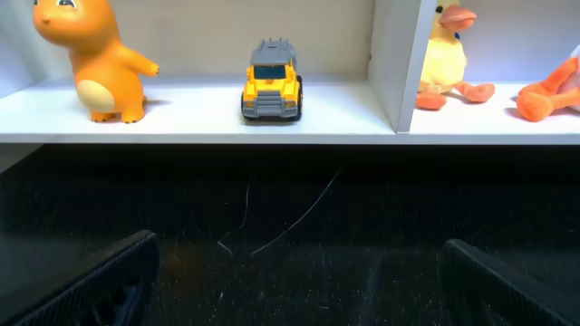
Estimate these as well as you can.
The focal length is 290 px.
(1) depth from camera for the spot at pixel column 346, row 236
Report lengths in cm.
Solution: ~30.3 centimeters
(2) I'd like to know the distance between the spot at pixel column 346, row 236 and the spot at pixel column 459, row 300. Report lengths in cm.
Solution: ~22.0 centimeters
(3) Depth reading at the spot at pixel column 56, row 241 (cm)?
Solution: ~31.2 centimeters
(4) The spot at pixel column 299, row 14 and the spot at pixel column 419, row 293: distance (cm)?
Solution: ~36.3 centimeters
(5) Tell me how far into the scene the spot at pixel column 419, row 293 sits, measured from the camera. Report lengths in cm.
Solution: ~24.6 centimeters
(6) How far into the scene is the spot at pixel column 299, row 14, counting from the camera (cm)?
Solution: ~40.1 centimeters
